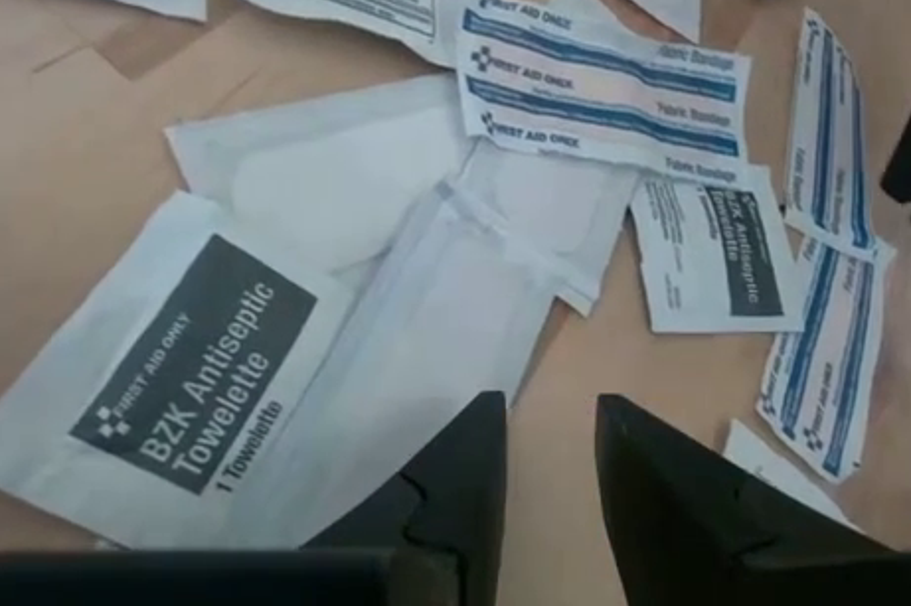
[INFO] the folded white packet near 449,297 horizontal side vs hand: left
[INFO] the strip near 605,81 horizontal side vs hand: right
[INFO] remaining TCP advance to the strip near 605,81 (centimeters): 7.9
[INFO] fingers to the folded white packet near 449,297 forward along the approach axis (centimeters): 2.5
